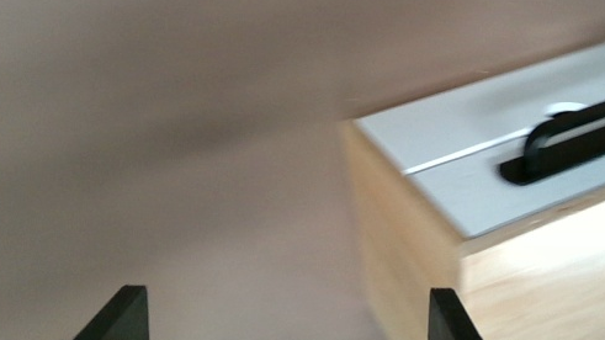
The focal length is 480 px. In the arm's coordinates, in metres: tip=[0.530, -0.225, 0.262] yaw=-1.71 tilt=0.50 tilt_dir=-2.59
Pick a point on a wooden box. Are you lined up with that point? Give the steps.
Wooden box: pixel (580, 266)
Going straight down, the gripper lands at: (196, 55)
Offset right in the picture: about 0.222 m
Offset up in the picture: about -0.117 m
Picture right, in the arm's axes = (cos(yaw), sin(yaw)) = (cos(-1.71), sin(-1.71)) = (-0.139, -0.990)
Picture up, in the arm's axes = (-sin(yaw), cos(yaw)) = (0.990, -0.139)
Move = offset right * picture right + offset up * picture up = 0.222 * (-0.139, -0.990) + (-0.117) * (0.990, -0.139) = (-0.147, -0.204) m
Goal = tip + move = (0.530, -0.225) + (-0.147, -0.204) = (0.383, -0.429) m
Distance to move = sqrt((-0.147)^2 + (-0.204)^2) = 0.251 m
Lined up (within 0.02 m)? 0.251 >= 0.02, so no
